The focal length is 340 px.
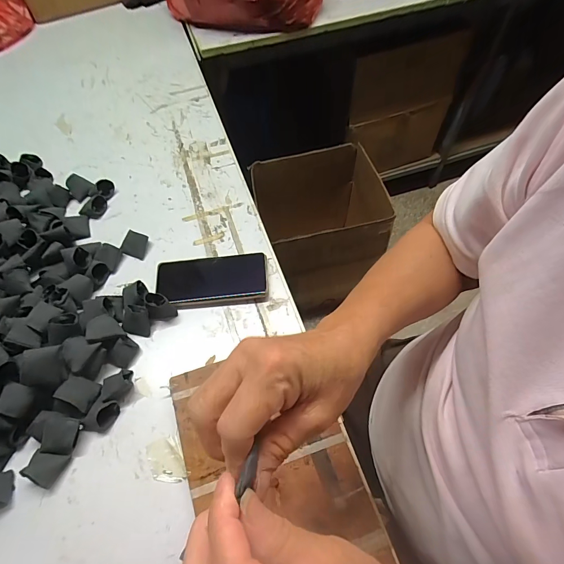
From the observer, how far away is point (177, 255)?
0.535 m

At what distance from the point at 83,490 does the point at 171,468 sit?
0.098m

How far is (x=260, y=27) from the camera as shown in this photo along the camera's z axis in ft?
2.654

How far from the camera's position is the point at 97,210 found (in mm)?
585

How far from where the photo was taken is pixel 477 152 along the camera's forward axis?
151.2 cm

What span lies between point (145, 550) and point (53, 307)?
30.4 centimetres

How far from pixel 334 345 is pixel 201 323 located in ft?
1.021

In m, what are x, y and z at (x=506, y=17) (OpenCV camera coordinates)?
(0.691, -0.807, 1.124)

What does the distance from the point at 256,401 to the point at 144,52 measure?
2.895 ft

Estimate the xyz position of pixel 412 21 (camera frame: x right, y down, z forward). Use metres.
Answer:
(0.334, -0.662, 0.934)

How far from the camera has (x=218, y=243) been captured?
54.7cm

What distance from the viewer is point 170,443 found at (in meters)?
0.393

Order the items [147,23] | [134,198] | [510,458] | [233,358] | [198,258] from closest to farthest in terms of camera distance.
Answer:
[233,358], [510,458], [198,258], [134,198], [147,23]

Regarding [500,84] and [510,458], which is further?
[500,84]

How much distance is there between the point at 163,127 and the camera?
701 mm

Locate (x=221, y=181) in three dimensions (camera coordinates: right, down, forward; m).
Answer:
(-0.107, -0.173, 0.620)

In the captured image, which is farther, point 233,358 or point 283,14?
point 283,14

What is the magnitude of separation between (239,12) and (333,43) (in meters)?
0.246

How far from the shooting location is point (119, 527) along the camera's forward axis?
349mm

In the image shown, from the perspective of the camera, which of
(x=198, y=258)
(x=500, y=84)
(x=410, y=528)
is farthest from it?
(x=500, y=84)

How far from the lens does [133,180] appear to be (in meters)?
0.628

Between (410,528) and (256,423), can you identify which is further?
(410,528)

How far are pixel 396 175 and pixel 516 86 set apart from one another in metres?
0.514
